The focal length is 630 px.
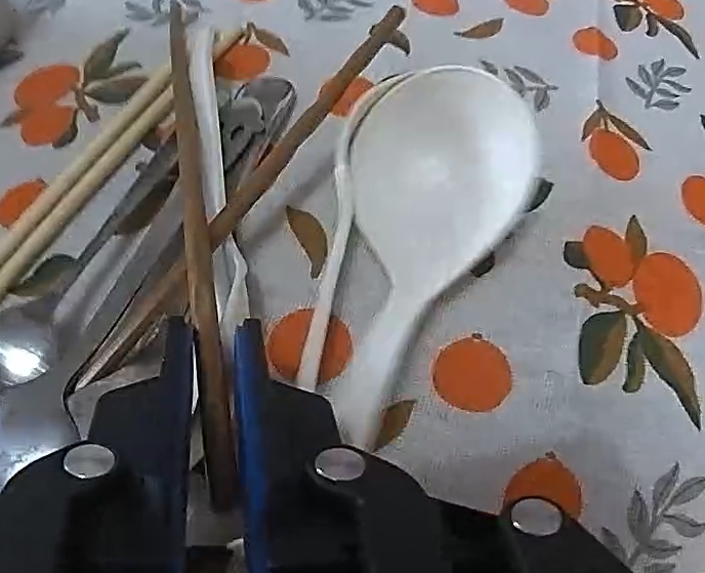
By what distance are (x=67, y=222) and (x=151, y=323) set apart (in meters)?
0.05

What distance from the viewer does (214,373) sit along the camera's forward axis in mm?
114

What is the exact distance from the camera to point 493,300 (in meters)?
0.17

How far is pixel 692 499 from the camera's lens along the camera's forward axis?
14.2 cm

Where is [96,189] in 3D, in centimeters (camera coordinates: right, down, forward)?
(-7.9, -3.0, 18.4)

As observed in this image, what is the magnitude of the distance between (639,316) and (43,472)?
0.516 feet

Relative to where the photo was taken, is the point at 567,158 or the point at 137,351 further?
the point at 567,158

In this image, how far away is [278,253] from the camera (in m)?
0.17

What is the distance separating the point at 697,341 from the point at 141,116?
0.626ft

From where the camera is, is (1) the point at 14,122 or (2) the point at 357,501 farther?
(1) the point at 14,122

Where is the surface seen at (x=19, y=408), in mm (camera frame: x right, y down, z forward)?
(-74, 30, 128)

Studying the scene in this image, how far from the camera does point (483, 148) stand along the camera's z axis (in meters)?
0.17

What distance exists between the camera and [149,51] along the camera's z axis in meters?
0.22

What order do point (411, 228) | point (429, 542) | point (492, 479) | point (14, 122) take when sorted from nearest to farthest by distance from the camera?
point (429, 542), point (492, 479), point (411, 228), point (14, 122)

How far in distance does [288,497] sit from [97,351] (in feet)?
0.31

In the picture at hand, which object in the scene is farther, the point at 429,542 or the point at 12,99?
the point at 12,99

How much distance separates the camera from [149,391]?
0.10 metres

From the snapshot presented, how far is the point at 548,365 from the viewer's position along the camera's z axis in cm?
16.1

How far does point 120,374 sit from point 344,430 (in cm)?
5.7

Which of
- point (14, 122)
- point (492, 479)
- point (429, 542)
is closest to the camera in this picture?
point (429, 542)

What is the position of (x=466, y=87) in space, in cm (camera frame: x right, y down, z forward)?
(3.4, -5.5, 17.3)

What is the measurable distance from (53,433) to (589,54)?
229 mm

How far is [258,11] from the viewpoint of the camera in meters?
0.23
